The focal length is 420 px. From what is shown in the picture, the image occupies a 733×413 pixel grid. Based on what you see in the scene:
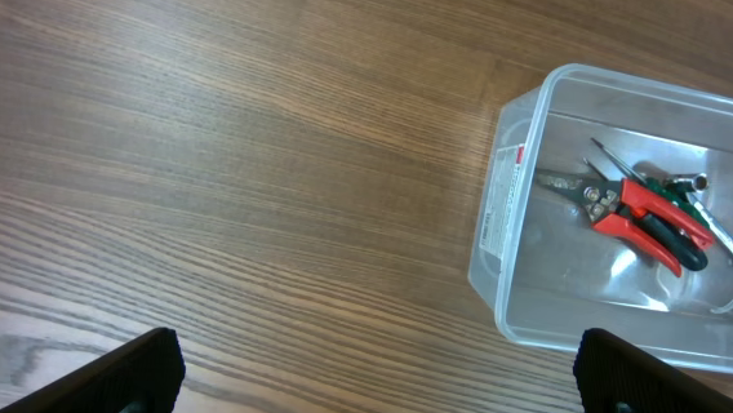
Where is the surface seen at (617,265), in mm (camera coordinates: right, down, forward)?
(231, 54, 375)

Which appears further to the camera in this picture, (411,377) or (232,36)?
(411,377)

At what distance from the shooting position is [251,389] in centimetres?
36.2

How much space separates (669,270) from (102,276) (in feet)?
1.632

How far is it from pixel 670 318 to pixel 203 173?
0.443 metres

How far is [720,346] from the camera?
1.281 ft

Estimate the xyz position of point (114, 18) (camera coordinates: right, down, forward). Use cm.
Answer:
(-19.4, -14.5, 32.7)

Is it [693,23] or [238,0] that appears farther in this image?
[693,23]

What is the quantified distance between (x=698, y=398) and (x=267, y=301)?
1.073 ft

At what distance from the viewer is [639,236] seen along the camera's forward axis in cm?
35.2

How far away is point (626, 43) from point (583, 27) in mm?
42

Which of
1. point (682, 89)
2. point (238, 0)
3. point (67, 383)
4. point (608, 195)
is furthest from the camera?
point (608, 195)

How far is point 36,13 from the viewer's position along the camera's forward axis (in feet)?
1.059

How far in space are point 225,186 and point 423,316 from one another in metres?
0.201

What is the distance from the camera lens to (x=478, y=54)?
0.348m

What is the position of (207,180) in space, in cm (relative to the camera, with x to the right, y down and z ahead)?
(-12.8, -2.1, 34.2)

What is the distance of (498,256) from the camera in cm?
28.2

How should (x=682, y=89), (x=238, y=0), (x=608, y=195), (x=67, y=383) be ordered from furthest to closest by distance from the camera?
(x=608, y=195)
(x=238, y=0)
(x=682, y=89)
(x=67, y=383)

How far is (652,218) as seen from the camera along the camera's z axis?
346 mm

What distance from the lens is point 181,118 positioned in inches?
13.25

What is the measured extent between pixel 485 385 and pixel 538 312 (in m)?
0.082

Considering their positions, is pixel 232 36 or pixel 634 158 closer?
pixel 232 36

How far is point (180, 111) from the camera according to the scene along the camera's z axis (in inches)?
13.23
